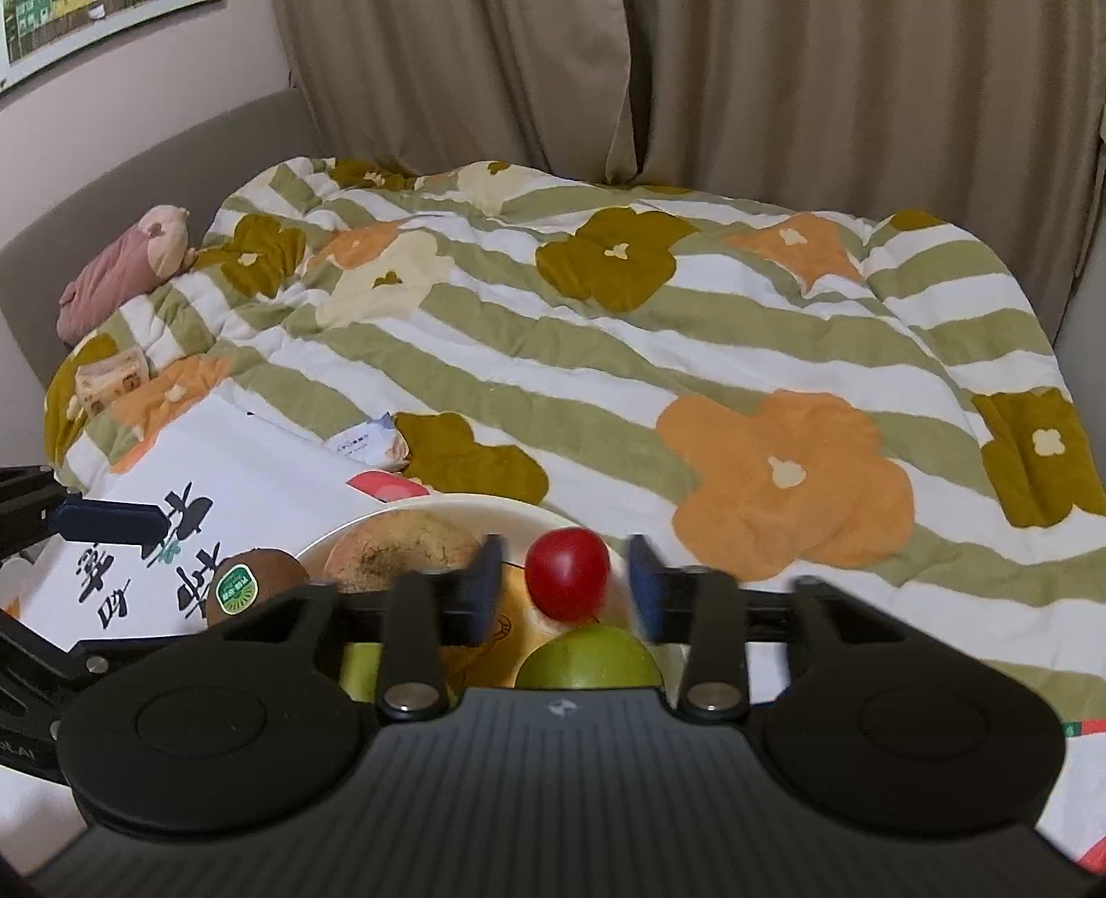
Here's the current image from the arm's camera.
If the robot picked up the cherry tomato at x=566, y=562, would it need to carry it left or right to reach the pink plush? left
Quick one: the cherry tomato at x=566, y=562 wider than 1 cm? yes
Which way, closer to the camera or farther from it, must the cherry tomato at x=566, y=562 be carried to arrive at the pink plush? farther
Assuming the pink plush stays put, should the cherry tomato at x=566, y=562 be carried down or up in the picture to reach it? up
